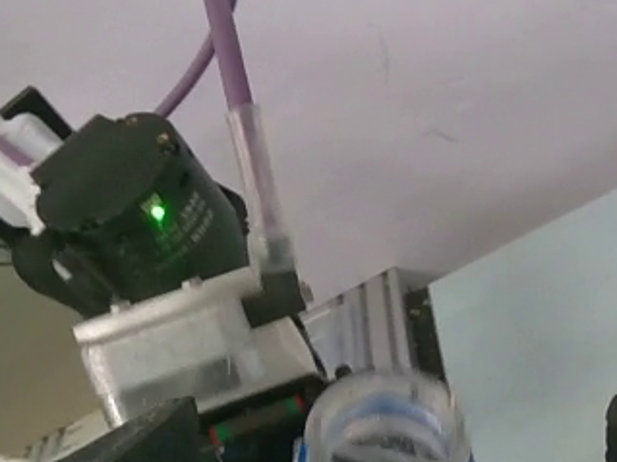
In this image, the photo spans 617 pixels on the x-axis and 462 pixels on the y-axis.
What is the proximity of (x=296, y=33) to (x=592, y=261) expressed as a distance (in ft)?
1.143

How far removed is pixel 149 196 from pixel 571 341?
1.546 ft

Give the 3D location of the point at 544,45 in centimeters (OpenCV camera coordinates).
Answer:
(22.8, -17.9, 73.1)

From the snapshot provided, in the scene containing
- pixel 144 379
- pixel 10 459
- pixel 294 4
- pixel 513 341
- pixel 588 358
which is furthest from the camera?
pixel 10 459

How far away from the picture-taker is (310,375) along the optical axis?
0.774ft

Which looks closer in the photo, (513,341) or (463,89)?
(513,341)

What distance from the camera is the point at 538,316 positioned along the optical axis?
2.219 ft

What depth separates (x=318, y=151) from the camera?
79.8 centimetres

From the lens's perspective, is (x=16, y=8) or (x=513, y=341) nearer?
(x=513, y=341)

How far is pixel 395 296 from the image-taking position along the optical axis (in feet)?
2.705

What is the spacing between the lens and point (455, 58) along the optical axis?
742 mm

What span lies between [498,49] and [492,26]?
0.023 m

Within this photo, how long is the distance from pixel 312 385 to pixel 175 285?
69mm

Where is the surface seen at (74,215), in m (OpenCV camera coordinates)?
(-0.078, -0.004, 0.269)

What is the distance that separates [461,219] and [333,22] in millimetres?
252

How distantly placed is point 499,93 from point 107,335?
630mm

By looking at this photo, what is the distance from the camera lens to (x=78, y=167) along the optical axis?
0.939 ft

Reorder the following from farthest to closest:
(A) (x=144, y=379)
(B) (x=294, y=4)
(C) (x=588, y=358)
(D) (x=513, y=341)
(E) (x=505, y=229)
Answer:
1. (E) (x=505, y=229)
2. (B) (x=294, y=4)
3. (D) (x=513, y=341)
4. (C) (x=588, y=358)
5. (A) (x=144, y=379)

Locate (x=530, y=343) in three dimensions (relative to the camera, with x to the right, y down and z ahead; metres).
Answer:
(0.199, 0.100, 0.656)

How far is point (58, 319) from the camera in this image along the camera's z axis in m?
0.944

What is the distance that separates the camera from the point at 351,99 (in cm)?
76.6

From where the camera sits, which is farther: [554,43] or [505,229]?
[505,229]

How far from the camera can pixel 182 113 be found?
775 mm
